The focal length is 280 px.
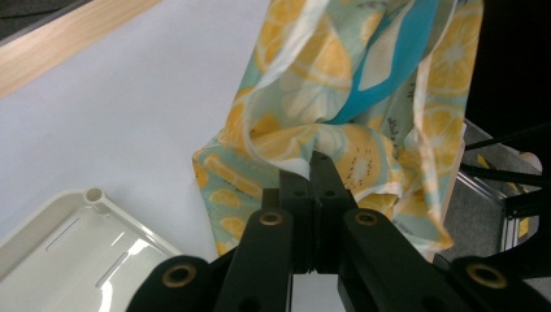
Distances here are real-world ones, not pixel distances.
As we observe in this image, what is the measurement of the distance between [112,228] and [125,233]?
1.3 centimetres

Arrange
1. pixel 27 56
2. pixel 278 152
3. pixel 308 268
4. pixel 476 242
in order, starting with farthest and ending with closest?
pixel 476 242, pixel 27 56, pixel 278 152, pixel 308 268

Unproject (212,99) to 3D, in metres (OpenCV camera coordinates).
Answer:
(-0.082, -0.074, 0.367)

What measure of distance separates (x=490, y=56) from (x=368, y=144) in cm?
127.8

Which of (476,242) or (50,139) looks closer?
(50,139)

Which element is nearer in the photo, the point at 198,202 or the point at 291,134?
the point at 291,134

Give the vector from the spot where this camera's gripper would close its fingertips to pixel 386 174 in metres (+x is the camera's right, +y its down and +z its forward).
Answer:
(0.041, 0.001, 0.015)

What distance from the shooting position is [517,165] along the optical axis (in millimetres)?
1504

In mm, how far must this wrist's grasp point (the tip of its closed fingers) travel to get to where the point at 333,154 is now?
17

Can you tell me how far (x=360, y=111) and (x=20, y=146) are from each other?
33.4cm

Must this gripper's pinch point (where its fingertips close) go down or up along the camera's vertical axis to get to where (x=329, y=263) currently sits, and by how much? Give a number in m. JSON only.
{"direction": "down", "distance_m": 0.024}

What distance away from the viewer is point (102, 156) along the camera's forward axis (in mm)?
300

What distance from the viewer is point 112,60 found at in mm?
348

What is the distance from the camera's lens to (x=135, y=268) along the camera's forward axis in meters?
0.267

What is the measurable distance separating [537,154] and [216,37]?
174.5 centimetres

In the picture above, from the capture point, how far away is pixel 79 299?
24.7 cm

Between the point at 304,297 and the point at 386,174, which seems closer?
the point at 386,174

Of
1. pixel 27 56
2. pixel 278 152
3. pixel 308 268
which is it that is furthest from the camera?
pixel 27 56

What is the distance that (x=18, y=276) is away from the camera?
241 mm

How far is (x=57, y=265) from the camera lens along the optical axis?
0.823ft

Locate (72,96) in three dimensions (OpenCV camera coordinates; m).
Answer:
(-0.230, -0.067, 0.316)

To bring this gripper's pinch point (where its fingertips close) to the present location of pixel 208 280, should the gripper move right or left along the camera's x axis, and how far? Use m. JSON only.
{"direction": "left", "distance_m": 0.023}

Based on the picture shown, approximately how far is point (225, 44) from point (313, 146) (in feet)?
1.129

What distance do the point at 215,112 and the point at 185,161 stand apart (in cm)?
7.7

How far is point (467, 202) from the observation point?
1.332 meters

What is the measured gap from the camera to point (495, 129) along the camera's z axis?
1.306m

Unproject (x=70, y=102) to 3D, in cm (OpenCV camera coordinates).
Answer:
(-22.9, -6.1, 31.3)
